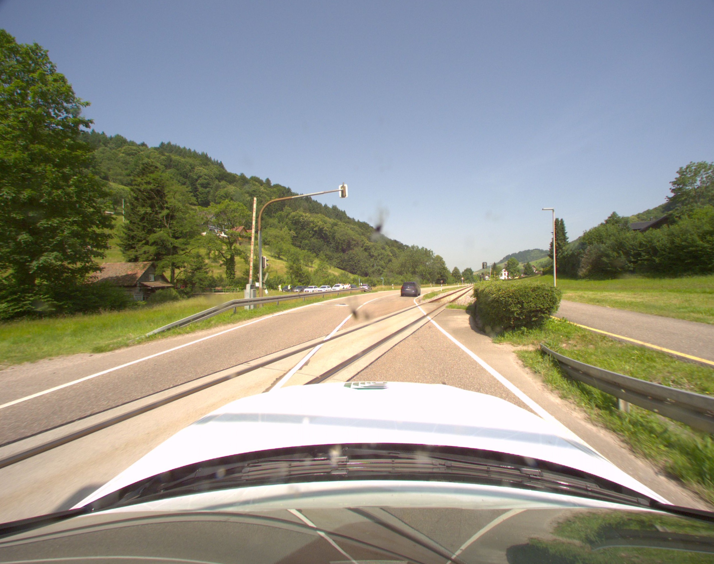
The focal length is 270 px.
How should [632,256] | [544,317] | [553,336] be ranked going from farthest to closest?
[632,256]
[544,317]
[553,336]

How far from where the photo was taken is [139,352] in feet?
18.7

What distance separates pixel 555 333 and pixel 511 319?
93 centimetres

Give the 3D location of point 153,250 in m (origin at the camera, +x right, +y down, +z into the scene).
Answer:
(-33.64, -4.77, 43.16)

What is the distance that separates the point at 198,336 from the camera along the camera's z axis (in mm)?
7382

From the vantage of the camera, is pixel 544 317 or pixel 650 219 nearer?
pixel 544 317

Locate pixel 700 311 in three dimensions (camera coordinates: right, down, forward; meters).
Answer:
(9.51, 0.87, 7.51)

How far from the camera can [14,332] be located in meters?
12.7

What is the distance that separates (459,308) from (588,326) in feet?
26.6

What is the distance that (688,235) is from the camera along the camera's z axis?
1698 inches

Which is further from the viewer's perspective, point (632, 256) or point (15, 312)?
point (632, 256)

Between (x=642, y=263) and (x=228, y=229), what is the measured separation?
84.0 meters

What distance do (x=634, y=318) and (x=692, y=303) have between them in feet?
10.4

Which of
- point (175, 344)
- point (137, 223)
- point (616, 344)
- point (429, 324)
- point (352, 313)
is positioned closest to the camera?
point (616, 344)

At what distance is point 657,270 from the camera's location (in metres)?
48.9

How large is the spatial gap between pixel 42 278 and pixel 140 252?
24.4 meters

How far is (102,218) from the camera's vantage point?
21.0 meters

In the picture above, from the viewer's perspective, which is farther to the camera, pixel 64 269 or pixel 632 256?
pixel 632 256

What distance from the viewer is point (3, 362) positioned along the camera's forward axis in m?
5.46

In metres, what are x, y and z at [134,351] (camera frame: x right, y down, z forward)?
(-4.95, 1.54, 5.82)

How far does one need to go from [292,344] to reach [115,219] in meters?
25.2

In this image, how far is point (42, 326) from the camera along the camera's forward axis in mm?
13898

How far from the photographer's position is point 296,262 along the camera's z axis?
76.8m
